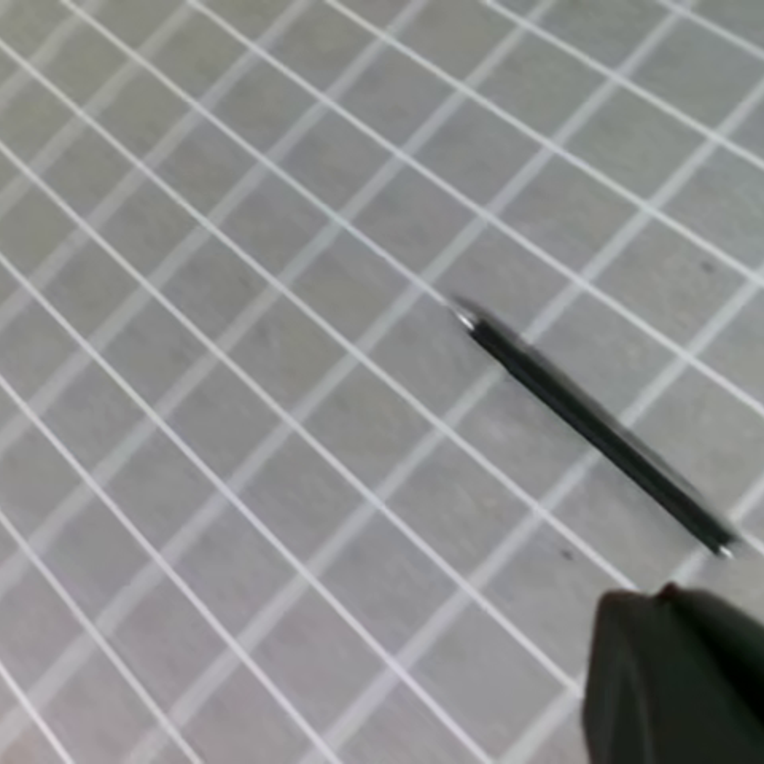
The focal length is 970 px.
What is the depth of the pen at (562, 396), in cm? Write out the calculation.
Real size ≈ 13.7 cm
Endpoints: (453, 300), (731, 544)
Apparent size = sqrt((731 - 453)^2 + (544 - 300)^2) = 370 px
Distance from the camera = focal length * real size / apparent size = 970 * 13.7 / 370 = 35.9 cm
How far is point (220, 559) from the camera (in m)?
0.383
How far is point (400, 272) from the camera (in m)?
0.408
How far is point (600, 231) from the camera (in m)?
0.392
